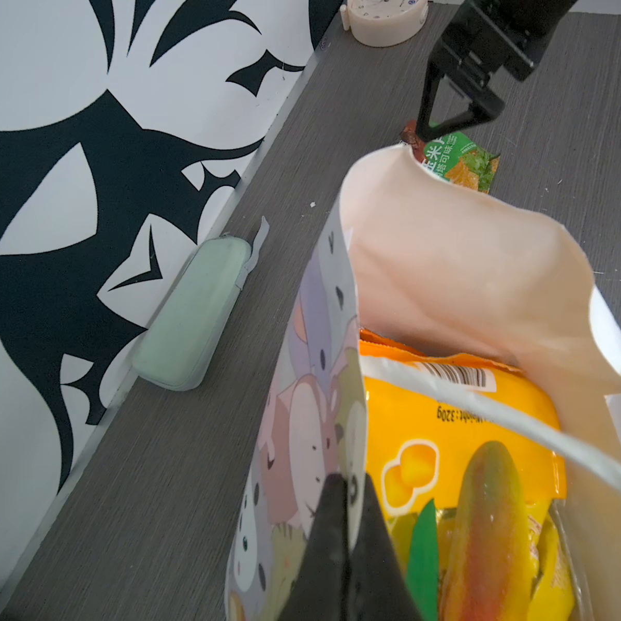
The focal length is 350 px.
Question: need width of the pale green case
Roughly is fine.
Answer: about 7 cm

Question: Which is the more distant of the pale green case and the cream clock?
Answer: the cream clock

